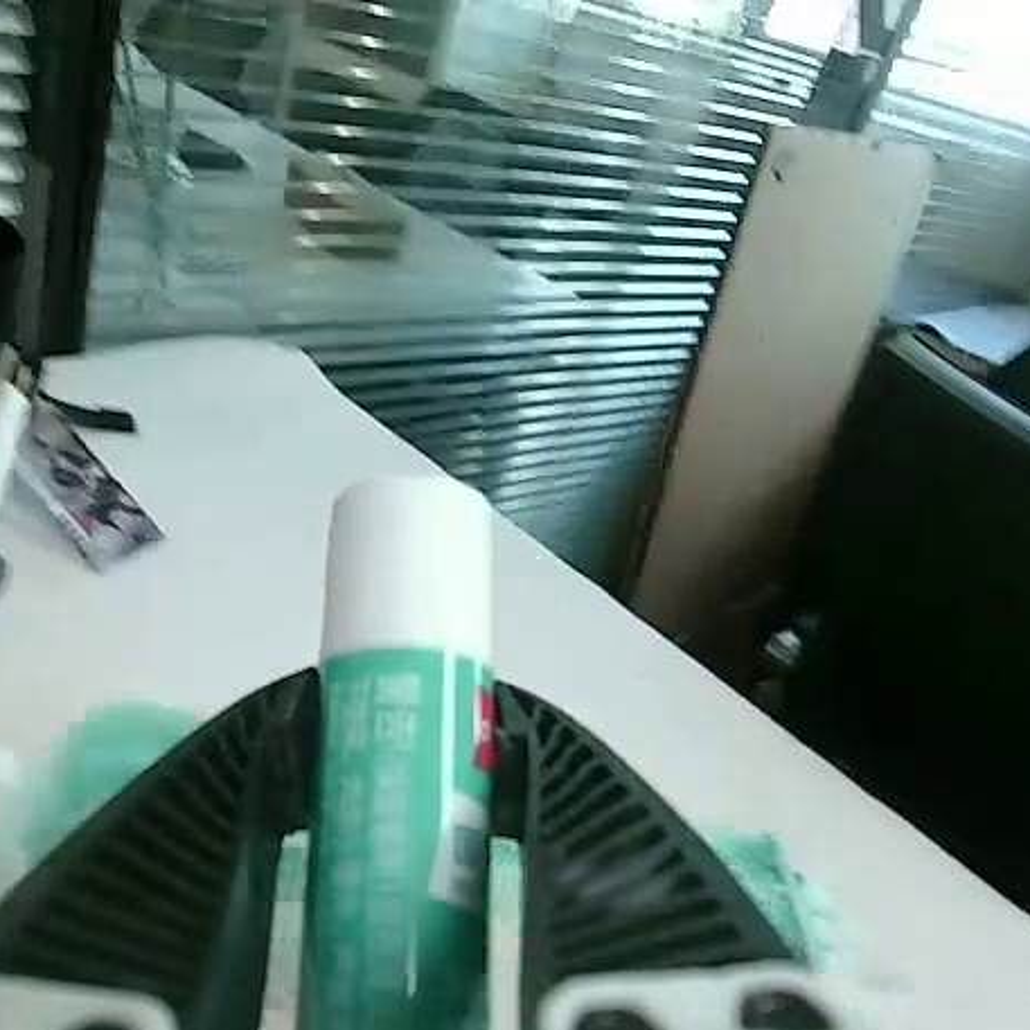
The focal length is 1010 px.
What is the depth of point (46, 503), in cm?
50.4
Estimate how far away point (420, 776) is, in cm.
12.2
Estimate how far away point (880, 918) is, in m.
0.438
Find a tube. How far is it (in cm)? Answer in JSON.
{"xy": [404, 744], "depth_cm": 12.3}
